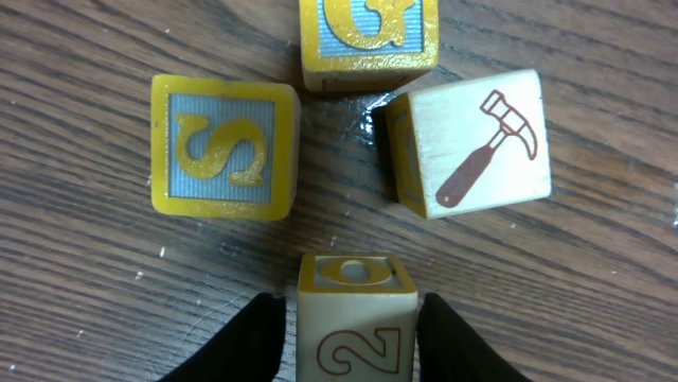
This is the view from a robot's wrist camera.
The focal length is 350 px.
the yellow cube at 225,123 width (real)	3 centimetres.
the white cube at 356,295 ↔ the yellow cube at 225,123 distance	5 centimetres.
